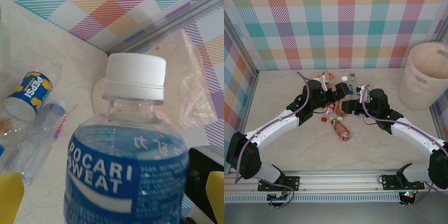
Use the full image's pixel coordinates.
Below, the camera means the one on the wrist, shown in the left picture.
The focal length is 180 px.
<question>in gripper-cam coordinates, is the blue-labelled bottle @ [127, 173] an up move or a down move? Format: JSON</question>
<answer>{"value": "up"}</answer>
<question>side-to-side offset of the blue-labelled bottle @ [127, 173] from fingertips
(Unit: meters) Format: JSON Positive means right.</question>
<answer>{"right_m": 0.006}</answer>
